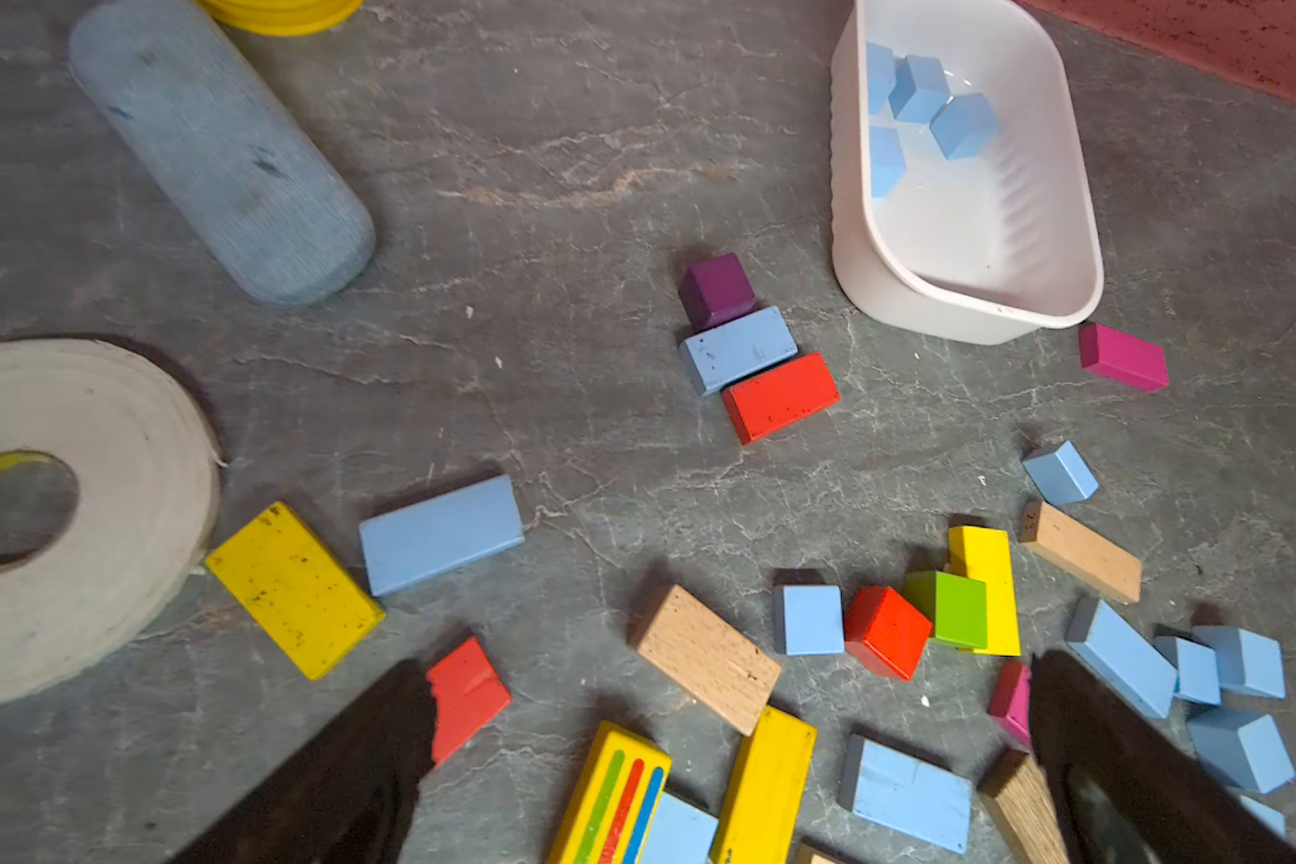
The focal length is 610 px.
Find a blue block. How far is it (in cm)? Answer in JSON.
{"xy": [436, 536], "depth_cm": 25.5}
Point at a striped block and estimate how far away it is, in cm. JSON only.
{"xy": [604, 831], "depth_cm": 22.8}
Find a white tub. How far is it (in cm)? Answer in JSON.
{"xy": [968, 259], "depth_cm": 42.5}
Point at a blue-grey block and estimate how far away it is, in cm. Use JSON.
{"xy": [1107, 644], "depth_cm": 34.0}
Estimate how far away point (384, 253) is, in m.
0.304
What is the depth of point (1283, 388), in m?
0.487
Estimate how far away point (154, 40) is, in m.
0.268
